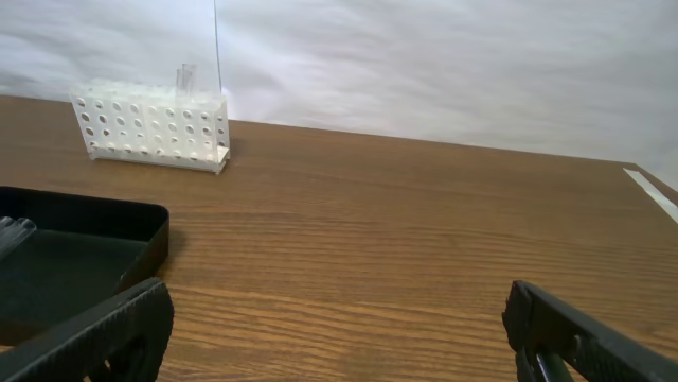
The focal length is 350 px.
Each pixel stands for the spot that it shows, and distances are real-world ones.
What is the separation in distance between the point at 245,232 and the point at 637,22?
0.660 meters

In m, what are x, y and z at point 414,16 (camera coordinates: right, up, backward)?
(0.120, 0.274, -0.533)

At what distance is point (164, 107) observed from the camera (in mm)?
429

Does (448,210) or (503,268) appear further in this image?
(448,210)

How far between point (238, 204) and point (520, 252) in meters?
0.339

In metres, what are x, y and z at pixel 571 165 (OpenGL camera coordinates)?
(0.431, 0.054, -0.634)

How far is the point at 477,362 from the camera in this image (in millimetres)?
278

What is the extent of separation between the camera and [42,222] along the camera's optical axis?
1.118ft

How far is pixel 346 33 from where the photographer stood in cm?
54.9

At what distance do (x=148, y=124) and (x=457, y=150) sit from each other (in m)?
0.498

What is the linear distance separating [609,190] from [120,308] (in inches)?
27.37

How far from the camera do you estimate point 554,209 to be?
49.4 cm

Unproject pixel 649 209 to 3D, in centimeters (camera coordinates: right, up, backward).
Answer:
(47.7, -2.3, -52.5)

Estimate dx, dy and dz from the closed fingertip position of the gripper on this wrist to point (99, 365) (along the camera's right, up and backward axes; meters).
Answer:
(-0.050, -0.005, 0.028)

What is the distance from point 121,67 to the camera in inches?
22.69

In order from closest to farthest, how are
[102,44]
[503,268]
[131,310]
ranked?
[131,310] < [503,268] < [102,44]

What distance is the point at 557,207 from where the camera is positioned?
500 mm

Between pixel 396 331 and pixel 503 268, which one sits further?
pixel 503 268

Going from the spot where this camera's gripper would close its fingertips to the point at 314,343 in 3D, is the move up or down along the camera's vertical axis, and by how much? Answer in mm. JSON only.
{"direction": "down", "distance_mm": 88}

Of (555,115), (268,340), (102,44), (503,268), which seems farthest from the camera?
(555,115)

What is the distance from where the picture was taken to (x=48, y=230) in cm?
34.4

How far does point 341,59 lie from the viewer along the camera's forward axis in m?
0.572

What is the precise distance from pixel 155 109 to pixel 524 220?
1.639ft

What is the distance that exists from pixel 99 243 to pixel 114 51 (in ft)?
1.252

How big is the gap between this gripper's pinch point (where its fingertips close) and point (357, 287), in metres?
0.241

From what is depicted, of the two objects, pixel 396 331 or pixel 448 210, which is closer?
pixel 396 331

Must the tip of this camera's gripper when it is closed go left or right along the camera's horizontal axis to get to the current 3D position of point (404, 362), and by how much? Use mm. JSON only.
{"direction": "right", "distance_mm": 52}
